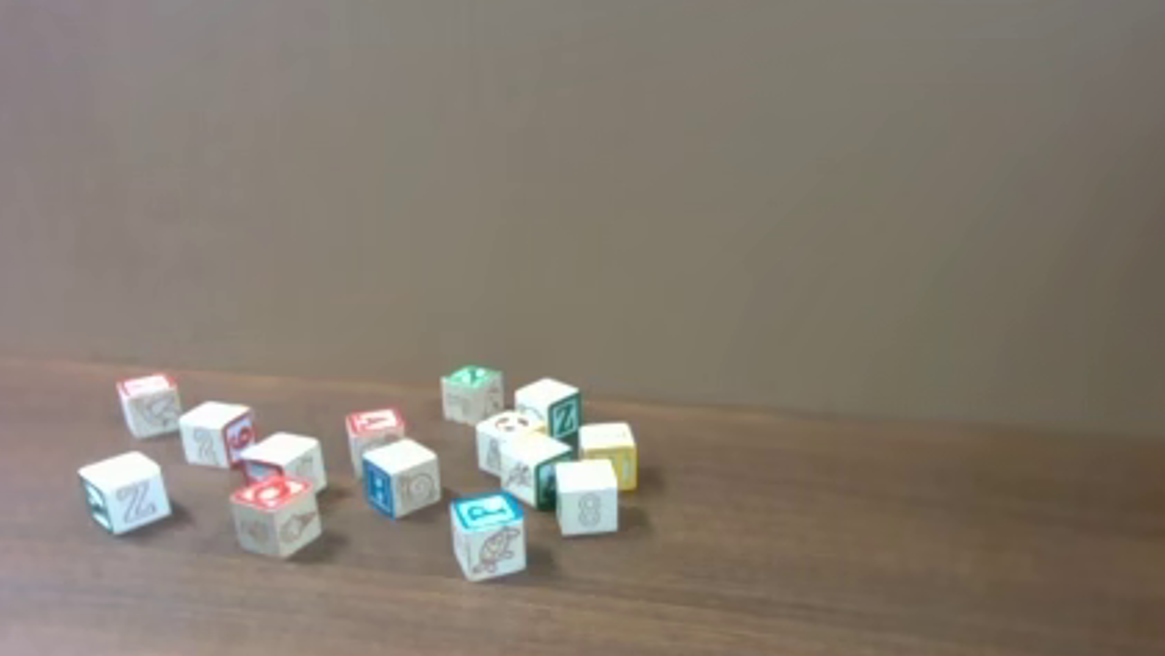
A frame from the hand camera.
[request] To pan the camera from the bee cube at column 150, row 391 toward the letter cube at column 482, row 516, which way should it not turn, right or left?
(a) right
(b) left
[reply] (b) left
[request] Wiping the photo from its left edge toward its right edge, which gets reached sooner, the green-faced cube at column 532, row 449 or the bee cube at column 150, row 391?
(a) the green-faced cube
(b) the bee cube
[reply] (b) the bee cube
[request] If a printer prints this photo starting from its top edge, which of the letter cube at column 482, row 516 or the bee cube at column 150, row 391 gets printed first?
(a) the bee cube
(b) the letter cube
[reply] (a) the bee cube
